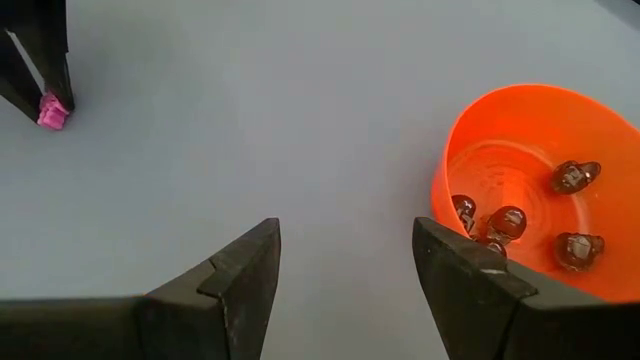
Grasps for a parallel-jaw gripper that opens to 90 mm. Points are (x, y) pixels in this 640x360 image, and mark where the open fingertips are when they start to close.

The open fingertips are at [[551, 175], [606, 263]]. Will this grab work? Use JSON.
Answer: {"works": false, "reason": "misses"}

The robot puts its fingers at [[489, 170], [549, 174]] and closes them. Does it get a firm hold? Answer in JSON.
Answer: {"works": false, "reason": "misses"}

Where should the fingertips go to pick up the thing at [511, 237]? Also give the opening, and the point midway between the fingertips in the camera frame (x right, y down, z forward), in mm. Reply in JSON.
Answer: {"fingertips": [[466, 222], [530, 230]], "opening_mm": 38, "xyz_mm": [105, 28, 189]}

